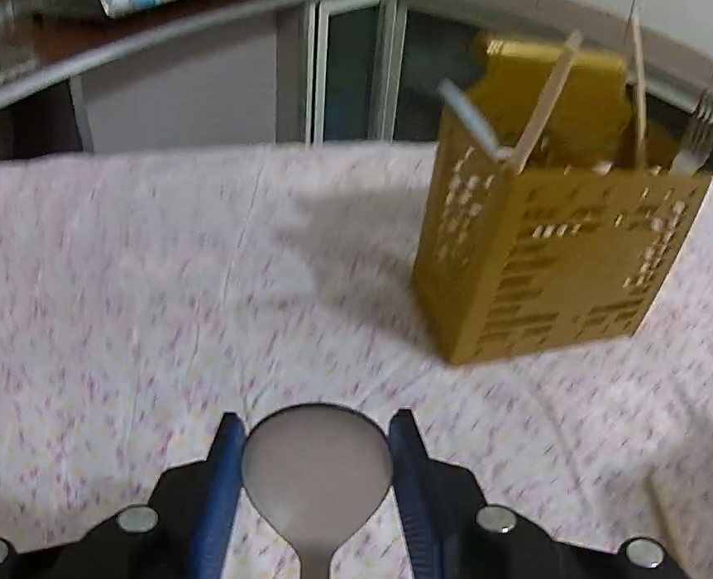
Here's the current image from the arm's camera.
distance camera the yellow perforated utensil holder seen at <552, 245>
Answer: 0.239 m
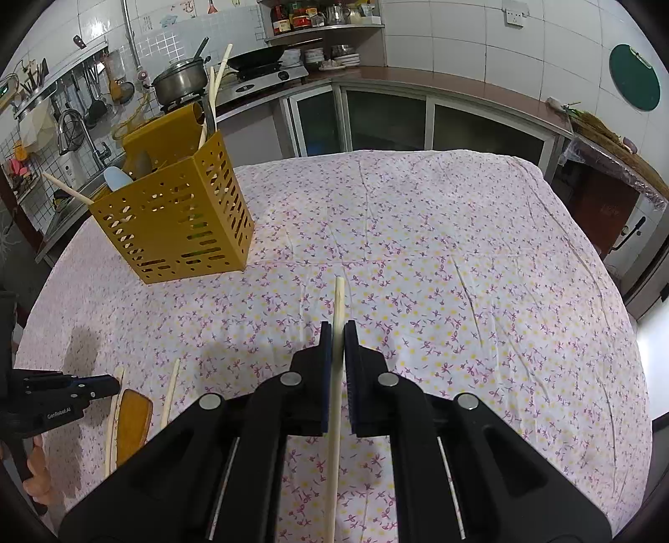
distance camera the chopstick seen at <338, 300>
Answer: 0.129 m
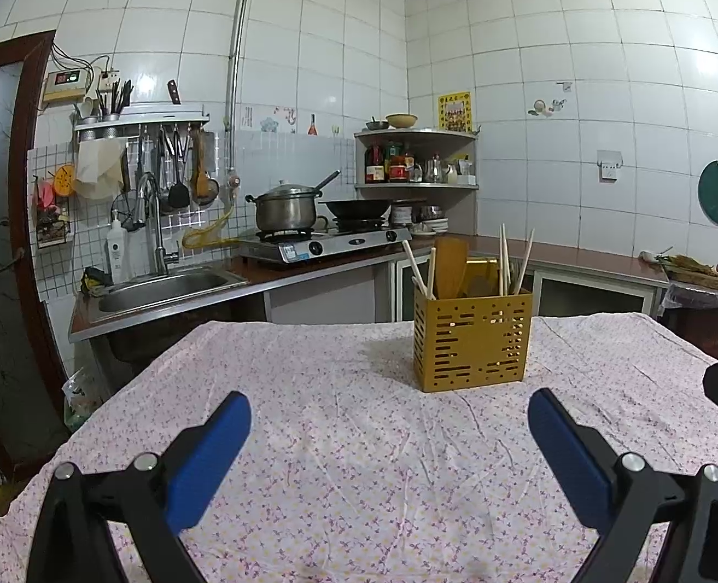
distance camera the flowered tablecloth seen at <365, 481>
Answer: 0.283 m
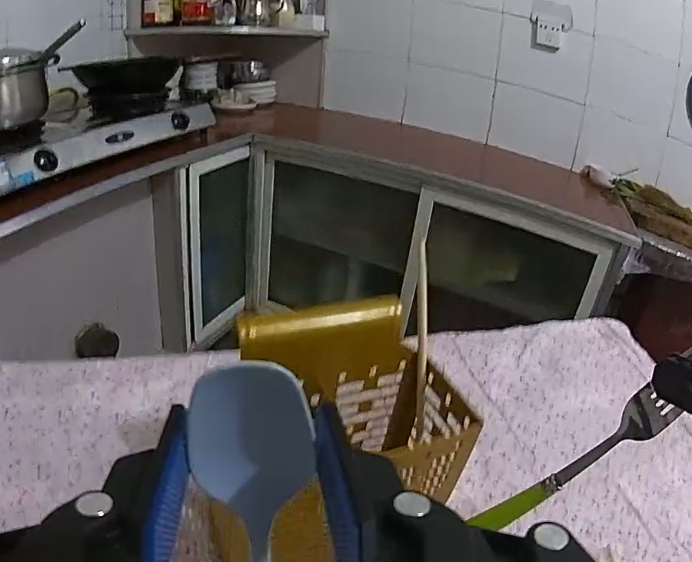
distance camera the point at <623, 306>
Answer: 1.372 m
